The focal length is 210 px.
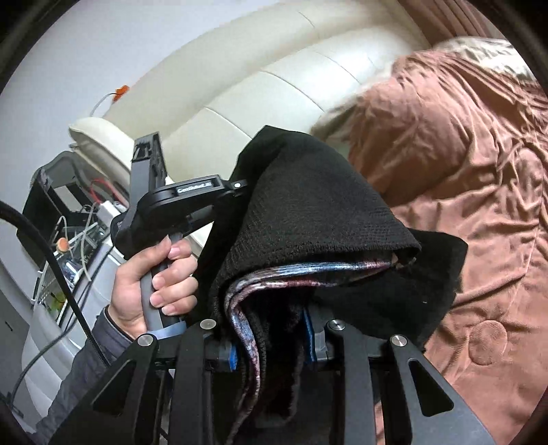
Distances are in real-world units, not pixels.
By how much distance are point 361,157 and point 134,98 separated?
2.044ft

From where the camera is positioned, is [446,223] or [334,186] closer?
[334,186]

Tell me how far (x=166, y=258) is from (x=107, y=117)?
60.6cm

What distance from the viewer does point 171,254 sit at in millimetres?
174

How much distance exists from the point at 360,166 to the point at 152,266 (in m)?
0.35

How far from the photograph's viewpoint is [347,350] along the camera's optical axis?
6.4cm

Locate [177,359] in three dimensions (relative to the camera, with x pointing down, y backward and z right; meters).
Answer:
(0.043, -0.060, -0.032)

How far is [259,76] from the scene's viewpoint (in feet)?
1.64

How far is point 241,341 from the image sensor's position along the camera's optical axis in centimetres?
7.6

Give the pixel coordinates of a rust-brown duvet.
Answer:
(473, 164)

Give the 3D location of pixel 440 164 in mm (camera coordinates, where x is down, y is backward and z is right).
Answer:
(-105, -239, 255)

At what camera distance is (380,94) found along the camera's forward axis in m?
0.29

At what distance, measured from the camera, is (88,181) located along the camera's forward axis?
0.43 m

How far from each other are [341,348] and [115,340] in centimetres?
18.8

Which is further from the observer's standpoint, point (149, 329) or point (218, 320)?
point (149, 329)

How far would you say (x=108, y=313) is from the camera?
0.483ft

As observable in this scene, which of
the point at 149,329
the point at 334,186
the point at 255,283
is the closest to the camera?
the point at 255,283

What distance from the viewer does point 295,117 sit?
52.4cm
